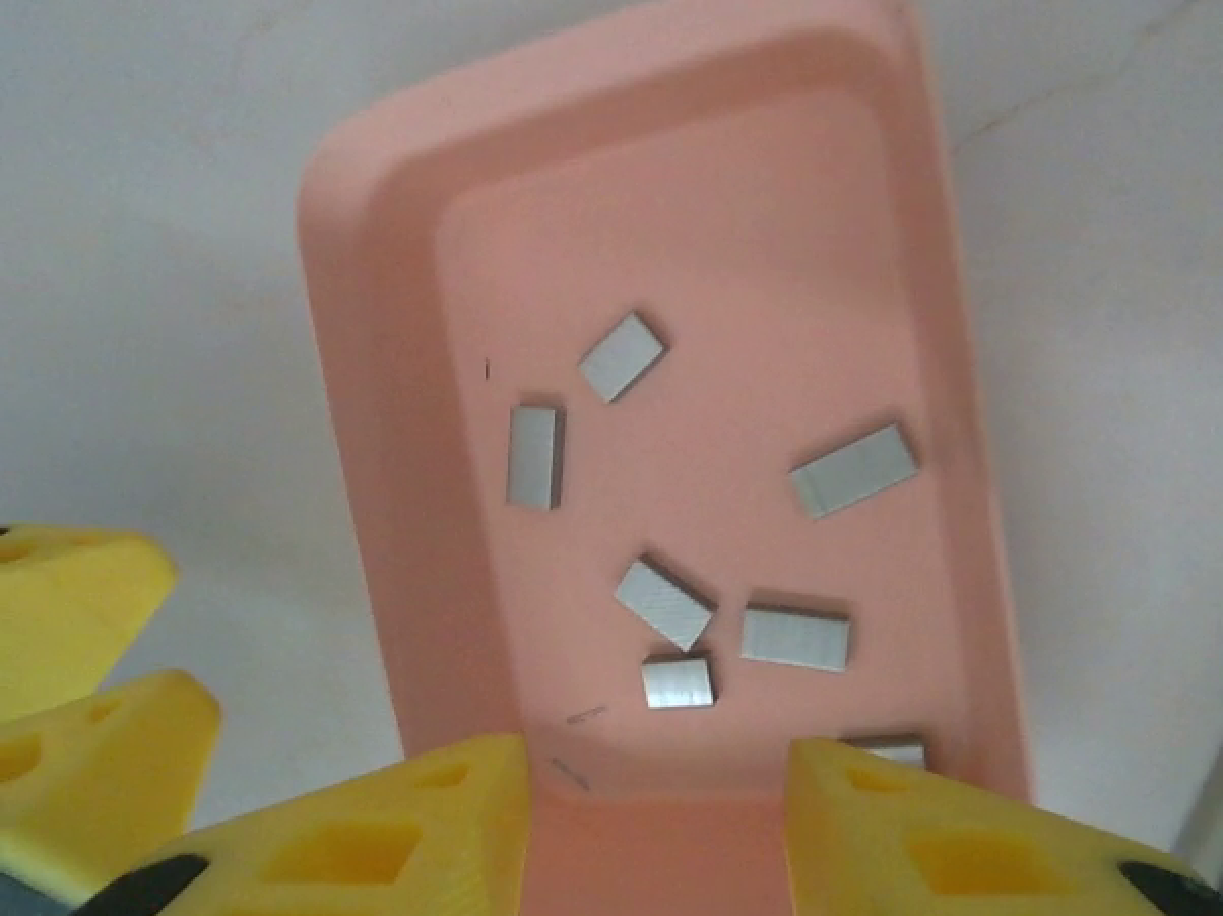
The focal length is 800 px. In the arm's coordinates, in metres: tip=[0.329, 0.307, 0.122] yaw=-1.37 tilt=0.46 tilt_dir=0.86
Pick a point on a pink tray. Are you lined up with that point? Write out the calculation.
Pink tray: pixel (720, 167)
Where the gripper would land: (779, 584)
Offset right in the picture ~ -0.015 m
Offset up in the picture ~ 0.097 m
Picture right, in the arm's axes = (cos(yaw), sin(yaw)) = (cos(-1.37), sin(-1.37)) = (0.199, -0.980)
Picture up, in the arm's axes = (-sin(yaw), cos(yaw)) = (0.980, 0.199)
Move = offset right * picture right + offset up * picture up = -0.015 * (0.199, -0.980) + 0.097 * (0.980, 0.199) = (0.092, 0.034) m
Target = tip + move = (0.329, 0.307) + (0.092, 0.034) = (0.421, 0.341) m
Distance to move = sqrt(0.092**2 + 0.034**2) = 0.098 m
Lined up (within 0.02 m)? 0.098 >= 0.02, so no
